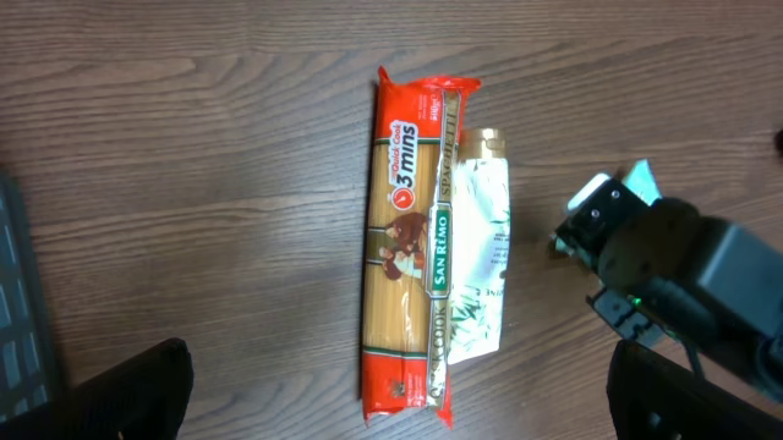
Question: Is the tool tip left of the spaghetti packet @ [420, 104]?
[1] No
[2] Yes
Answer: [2]

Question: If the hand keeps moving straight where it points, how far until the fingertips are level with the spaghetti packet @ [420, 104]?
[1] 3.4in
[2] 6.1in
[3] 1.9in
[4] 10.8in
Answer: [4]

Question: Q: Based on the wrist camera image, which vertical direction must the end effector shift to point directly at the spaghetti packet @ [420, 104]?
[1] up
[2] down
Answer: [1]

